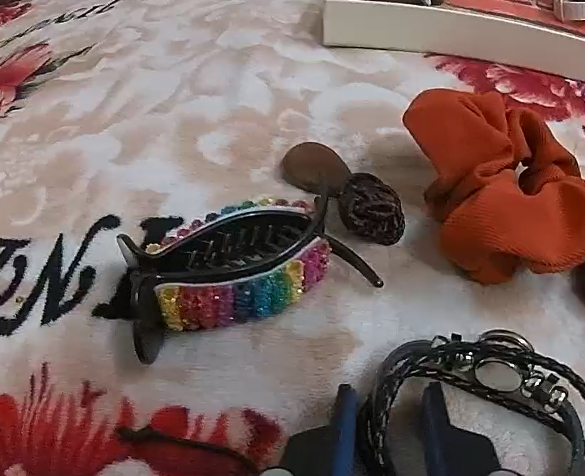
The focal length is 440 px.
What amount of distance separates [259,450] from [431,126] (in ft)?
0.38

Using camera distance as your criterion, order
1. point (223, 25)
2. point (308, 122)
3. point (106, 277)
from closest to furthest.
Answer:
point (106, 277)
point (308, 122)
point (223, 25)

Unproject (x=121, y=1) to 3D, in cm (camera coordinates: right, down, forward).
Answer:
(-23.3, -30.1, 47.4)

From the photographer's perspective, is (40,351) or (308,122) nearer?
(40,351)

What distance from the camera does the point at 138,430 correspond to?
0.12m

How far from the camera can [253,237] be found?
14.4 cm

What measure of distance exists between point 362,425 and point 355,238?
0.239 feet

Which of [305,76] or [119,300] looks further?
[305,76]

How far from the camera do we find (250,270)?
0.13 metres

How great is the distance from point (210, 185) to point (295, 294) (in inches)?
2.87

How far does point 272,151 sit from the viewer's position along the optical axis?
8.01 inches

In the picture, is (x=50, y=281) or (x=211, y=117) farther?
(x=211, y=117)

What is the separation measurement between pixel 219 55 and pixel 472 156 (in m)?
0.21

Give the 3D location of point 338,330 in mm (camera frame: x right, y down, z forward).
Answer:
(14, 29, 135)

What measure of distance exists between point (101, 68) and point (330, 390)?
304 mm

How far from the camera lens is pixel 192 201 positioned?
0.601ft

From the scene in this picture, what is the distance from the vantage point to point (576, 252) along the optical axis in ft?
0.37

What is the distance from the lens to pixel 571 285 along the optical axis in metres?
0.14

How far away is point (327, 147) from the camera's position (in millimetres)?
196

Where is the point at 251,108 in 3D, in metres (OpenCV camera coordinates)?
(-0.024, -0.069, 0.230)

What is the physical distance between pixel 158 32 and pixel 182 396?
0.33 m

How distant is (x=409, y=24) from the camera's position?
264 millimetres

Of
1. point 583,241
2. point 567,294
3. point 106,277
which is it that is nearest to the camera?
point 583,241
